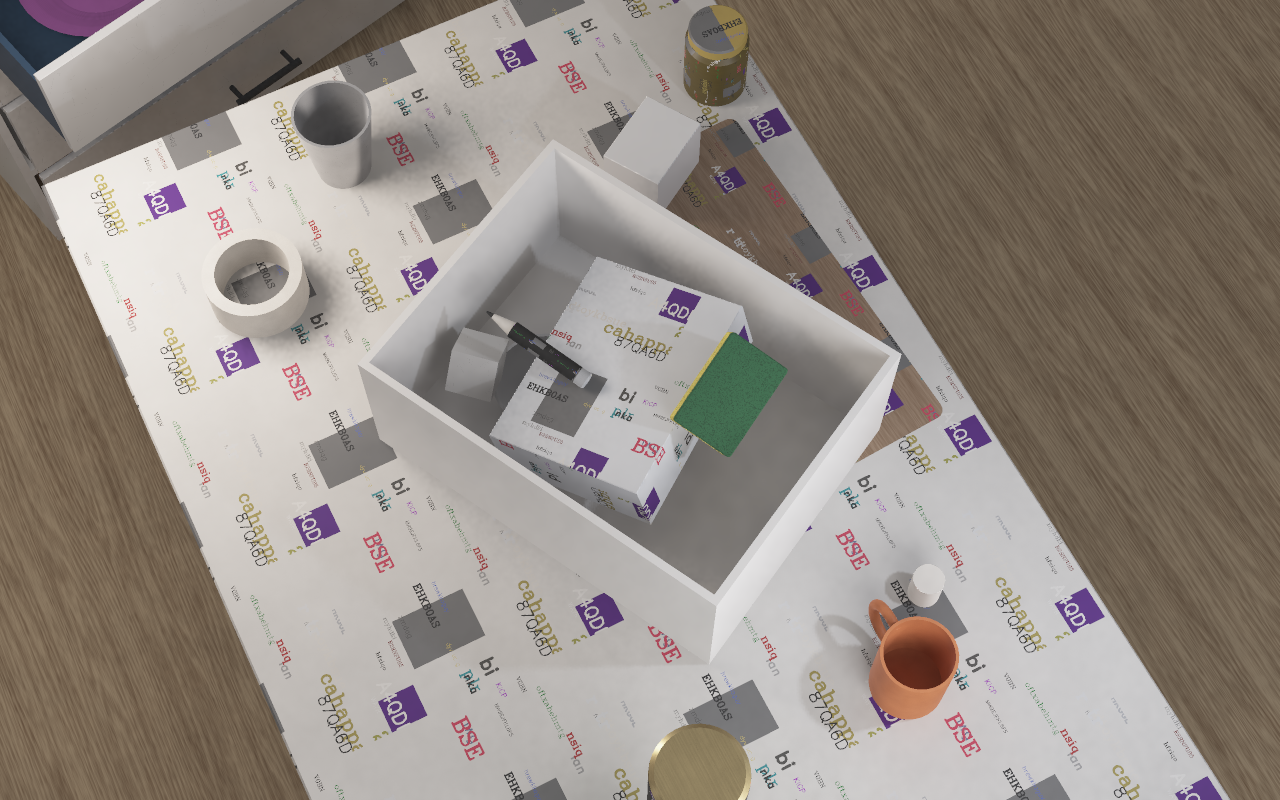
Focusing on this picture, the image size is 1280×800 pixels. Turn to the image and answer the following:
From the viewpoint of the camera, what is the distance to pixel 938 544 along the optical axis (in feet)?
6.012

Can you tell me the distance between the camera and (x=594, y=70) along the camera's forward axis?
81.32 inches

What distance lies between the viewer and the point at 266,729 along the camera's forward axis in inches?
96.17

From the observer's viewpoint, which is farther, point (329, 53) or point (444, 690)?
point (329, 53)

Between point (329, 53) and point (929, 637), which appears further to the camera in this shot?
point (329, 53)

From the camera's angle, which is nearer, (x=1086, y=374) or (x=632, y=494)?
(x=632, y=494)

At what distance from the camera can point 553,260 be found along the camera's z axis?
196.1 cm

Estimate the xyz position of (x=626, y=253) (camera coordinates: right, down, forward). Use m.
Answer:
(-0.014, -0.149, 1.908)

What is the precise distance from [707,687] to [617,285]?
395mm

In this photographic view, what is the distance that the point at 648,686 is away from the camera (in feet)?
5.809

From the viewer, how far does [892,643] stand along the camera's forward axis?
175.9 cm

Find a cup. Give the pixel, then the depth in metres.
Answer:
[335, 124], 1.992 metres

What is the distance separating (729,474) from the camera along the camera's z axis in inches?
73.20

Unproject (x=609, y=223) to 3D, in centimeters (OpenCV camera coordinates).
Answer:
(-3.0, -17.6, 187.8)

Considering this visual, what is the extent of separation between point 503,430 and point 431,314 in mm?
132

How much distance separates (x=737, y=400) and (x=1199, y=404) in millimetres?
1164

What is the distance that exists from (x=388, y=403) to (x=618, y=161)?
36.8 centimetres

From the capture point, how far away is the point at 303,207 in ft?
6.529
